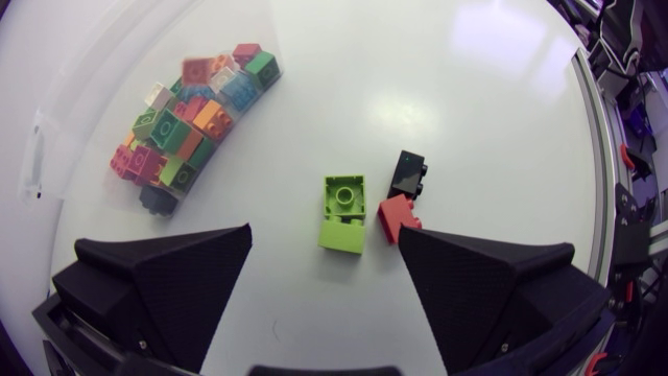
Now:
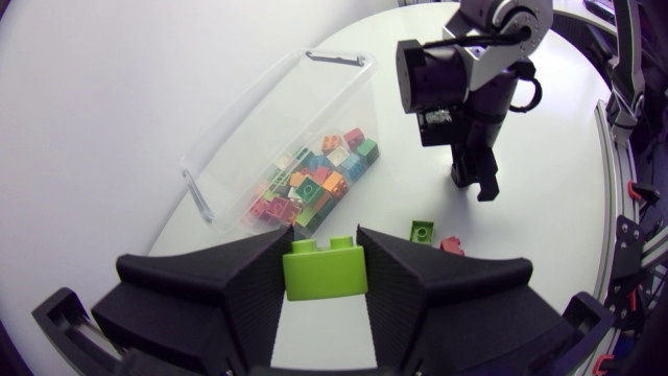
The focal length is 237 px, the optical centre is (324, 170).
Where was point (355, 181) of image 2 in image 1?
[244, 112]
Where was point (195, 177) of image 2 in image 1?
[49, 132]
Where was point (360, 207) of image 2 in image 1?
[251, 152]
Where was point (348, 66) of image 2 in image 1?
out of view
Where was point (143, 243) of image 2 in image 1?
[48, 225]
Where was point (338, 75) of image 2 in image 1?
out of view
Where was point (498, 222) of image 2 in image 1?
[466, 177]
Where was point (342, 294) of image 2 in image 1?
moved
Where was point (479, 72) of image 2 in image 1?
out of view
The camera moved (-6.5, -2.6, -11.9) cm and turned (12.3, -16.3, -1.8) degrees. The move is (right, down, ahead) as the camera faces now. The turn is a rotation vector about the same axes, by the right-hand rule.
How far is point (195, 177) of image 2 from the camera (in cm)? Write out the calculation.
Same point in image 1: (49, 132)
Lens distortion: too large to triangulate
Depth by eye ≈ 31.8 cm
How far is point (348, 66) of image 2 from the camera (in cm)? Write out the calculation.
Same point in image 1: out of view, so can't triangulate
Depth by eye ≈ 32.0 cm
